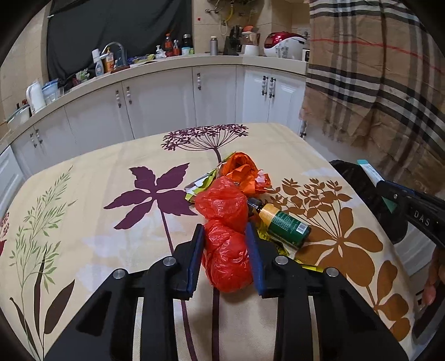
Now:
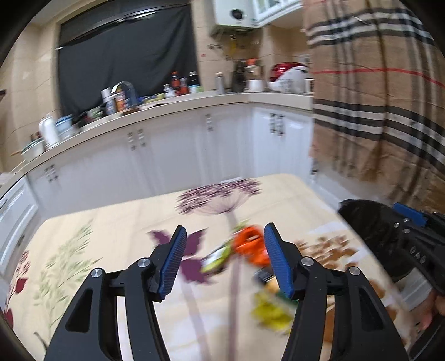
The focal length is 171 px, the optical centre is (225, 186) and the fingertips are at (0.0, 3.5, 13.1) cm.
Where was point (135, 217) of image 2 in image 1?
[116, 157]
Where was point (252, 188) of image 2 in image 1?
[240, 130]
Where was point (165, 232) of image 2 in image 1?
[146, 166]
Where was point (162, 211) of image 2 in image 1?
[145, 149]
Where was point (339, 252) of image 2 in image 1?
[333, 195]
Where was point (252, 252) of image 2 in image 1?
[240, 180]
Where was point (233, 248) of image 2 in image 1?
[218, 176]
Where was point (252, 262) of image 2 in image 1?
[239, 189]
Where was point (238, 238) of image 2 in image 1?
[225, 165]
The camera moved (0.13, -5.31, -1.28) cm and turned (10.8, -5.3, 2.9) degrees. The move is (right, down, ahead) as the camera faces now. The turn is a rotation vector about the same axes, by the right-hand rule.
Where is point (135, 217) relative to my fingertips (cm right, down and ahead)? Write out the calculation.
Match in image 1: (116, 157)
Lens distortion: too large to triangulate
Estimated depth ≈ 30.3 cm
Right of the camera ≈ -17.8 cm
Down from the camera ≈ 6.3 cm
From the fingertips = (right, down, depth) - fingertips = (-17.8, 6.3, 30.3) - (0.0, 3.5, 13.1) = (-17.8, 2.8, 17.2) cm
Between the fingers? no
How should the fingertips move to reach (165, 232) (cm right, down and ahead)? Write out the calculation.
Match in image 1: (146, 166)
Lens distortion: too large to triangulate
Estimated depth ≈ 26.6 cm
Right of the camera ≈ -9.9 cm
Down from the camera ≈ 7.6 cm
From the fingertips = (right, down, depth) - fingertips = (-9.9, 7.6, 26.6) - (0.0, 3.5, 13.1) = (-9.9, 4.1, 13.5) cm
Between the fingers? no
